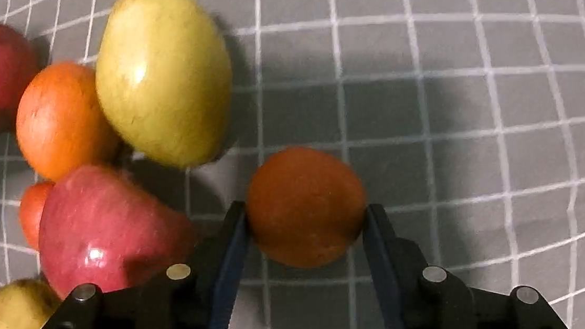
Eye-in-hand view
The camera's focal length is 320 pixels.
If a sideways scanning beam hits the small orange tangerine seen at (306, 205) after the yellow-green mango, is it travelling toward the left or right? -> Right
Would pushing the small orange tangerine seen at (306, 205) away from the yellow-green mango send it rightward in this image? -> Yes
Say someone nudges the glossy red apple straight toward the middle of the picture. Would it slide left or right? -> Right
